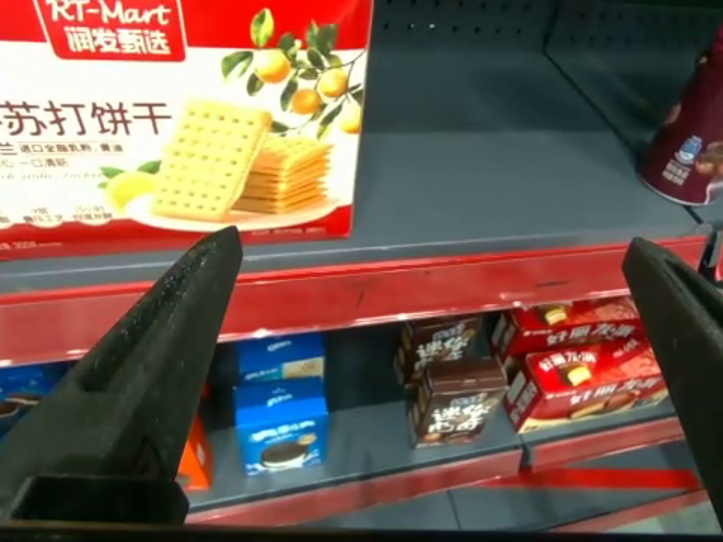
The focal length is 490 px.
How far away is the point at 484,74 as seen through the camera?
0.481m

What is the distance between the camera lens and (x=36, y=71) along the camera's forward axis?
0.228 m

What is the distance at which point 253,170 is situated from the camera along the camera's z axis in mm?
282

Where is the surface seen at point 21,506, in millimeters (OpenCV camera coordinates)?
(-43, 30, 64)

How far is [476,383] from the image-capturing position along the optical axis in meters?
0.583

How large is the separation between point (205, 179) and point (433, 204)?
0.159 m

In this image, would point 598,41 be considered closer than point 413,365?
Yes

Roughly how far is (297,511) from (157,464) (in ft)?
2.013

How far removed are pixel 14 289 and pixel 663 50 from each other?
68.5 centimetres

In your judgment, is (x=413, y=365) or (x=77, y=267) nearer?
(x=77, y=267)

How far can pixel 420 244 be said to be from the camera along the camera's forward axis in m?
0.332

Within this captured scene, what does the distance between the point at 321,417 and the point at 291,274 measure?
29.5 centimetres

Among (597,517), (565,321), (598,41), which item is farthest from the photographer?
(597,517)

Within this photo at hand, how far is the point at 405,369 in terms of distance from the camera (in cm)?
69.5

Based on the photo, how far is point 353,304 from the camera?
33.0 cm

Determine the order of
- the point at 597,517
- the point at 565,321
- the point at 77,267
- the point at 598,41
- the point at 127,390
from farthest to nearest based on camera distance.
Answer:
1. the point at 597,517
2. the point at 565,321
3. the point at 598,41
4. the point at 77,267
5. the point at 127,390

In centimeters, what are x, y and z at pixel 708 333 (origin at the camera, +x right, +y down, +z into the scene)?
(6.6, 1.2, 8.9)

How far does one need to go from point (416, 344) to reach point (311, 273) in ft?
1.190

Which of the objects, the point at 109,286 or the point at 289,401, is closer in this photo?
the point at 109,286

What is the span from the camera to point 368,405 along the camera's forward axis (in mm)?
693

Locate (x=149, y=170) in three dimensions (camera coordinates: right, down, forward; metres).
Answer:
(-0.114, -0.054, 0.275)

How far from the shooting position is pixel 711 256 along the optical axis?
0.384m
